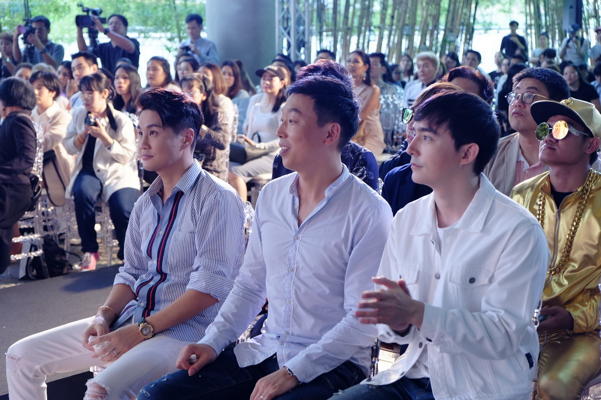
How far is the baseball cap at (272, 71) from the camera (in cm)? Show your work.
Opposite edges: (255, 71), (285, 75)
Physical size ≈ 22.2 cm
Size in the image = √((285 - 255)² + (75 - 71)²) = 30 px
Focal length ≈ 1020 px
Distance from the camera = focal length × physical size / size in the image = 1020 × 22.2 / 30 = 754.8 cm
